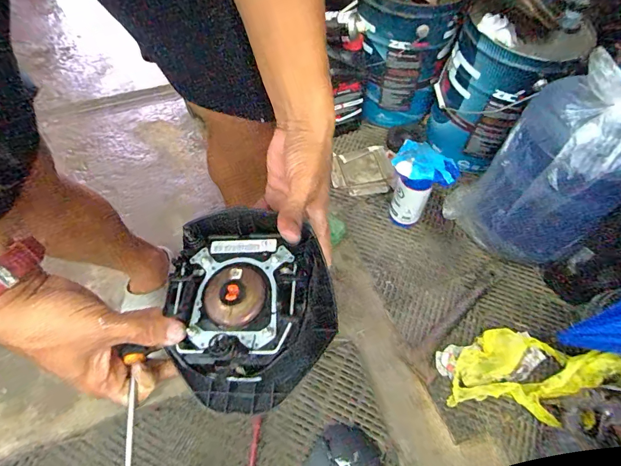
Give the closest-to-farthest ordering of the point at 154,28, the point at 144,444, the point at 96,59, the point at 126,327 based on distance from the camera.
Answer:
the point at 126,327 < the point at 154,28 < the point at 144,444 < the point at 96,59

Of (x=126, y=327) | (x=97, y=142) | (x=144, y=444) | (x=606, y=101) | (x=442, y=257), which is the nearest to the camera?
(x=126, y=327)

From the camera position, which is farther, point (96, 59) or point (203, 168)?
point (96, 59)

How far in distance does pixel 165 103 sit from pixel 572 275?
1268mm

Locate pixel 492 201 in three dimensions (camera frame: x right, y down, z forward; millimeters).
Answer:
(424, -72, 863)

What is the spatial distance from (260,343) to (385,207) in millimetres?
767

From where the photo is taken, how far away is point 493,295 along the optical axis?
888 millimetres

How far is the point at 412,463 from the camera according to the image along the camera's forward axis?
713 mm

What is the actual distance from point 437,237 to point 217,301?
2.541 ft

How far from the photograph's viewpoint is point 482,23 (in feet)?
2.773

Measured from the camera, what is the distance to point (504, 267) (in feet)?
3.035

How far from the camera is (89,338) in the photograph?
0.304 metres

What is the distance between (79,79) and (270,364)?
1.441 meters

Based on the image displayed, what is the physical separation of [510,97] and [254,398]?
0.878 metres

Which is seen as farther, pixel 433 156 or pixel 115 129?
pixel 115 129

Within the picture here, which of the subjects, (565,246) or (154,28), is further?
(565,246)

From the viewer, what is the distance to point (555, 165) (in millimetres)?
679

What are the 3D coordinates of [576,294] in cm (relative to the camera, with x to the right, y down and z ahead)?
(59.1, 13.7, 81.7)

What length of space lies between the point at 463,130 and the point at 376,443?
2.572 ft

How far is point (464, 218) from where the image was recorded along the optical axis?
972 mm

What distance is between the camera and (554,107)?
0.703 metres

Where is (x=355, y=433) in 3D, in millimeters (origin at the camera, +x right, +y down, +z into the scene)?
(87, 387, 729)

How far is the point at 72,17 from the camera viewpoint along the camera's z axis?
4.642 ft
